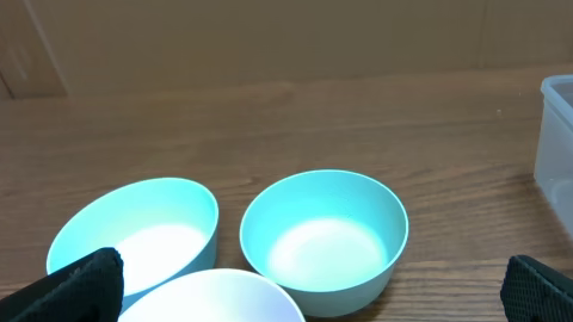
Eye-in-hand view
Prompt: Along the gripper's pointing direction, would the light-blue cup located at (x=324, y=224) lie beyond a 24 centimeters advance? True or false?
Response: false

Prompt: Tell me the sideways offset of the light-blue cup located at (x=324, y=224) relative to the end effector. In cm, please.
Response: 0.6 centimeters to the right

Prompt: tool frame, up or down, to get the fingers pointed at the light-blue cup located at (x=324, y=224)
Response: down

